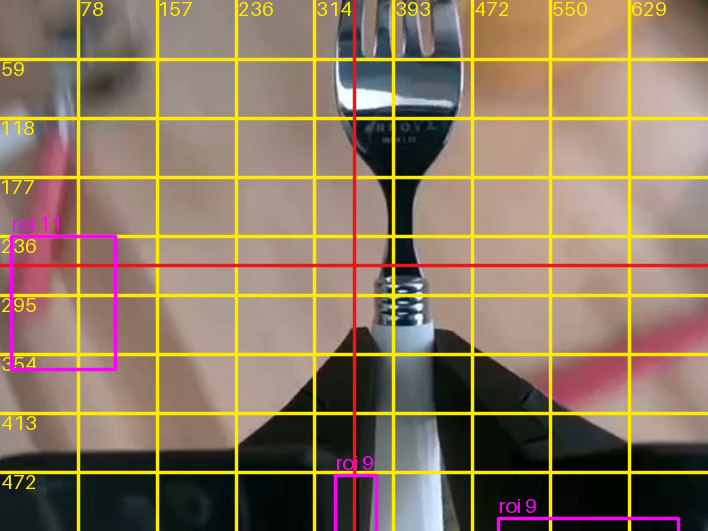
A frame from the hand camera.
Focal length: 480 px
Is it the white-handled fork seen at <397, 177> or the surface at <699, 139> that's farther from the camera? The surface at <699, 139>
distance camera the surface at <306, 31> 275 millimeters
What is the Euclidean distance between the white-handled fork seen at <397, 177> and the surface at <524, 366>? 158 millimeters
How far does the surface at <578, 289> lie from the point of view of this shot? 228 millimeters
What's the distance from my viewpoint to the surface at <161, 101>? 274 millimeters
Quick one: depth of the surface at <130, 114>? 274 millimeters
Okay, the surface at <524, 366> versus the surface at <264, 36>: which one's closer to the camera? The surface at <524, 366>
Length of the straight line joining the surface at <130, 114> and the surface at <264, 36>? 89 millimeters
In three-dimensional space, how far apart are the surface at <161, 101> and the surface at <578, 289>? 246 millimeters
